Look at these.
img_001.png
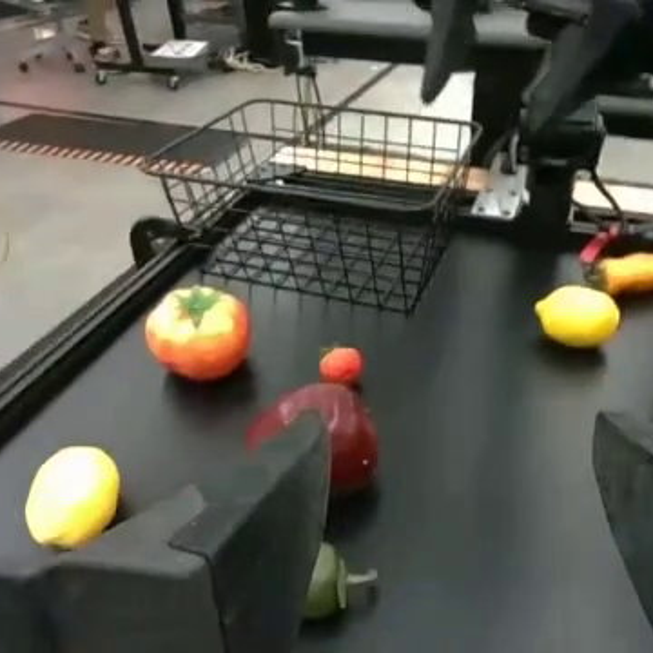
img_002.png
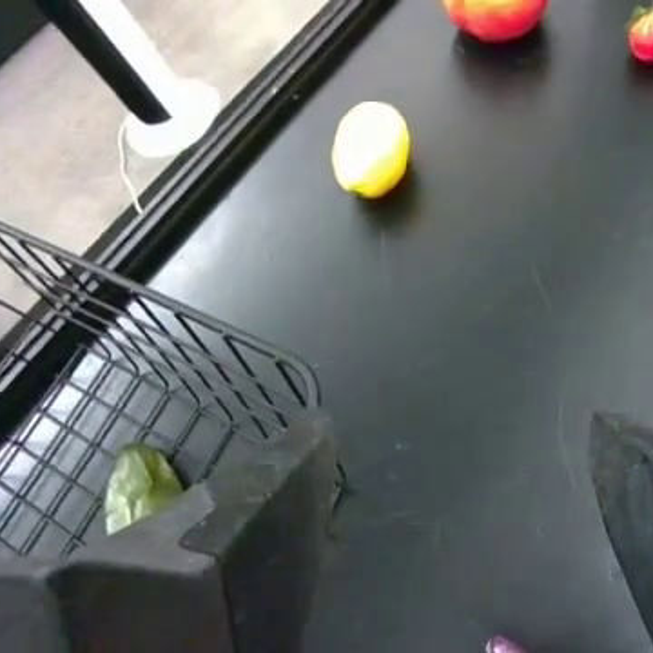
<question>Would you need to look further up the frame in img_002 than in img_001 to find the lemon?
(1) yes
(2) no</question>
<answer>1</answer>
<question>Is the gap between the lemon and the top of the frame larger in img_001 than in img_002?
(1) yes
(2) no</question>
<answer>1</answer>
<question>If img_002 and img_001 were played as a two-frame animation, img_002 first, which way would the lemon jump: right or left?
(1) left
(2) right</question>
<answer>2</answer>
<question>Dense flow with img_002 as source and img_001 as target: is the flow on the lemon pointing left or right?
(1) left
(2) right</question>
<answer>2</answer>
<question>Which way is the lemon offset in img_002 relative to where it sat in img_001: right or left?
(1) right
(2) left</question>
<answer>2</answer>
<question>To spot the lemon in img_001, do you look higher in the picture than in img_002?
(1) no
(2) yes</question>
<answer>1</answer>
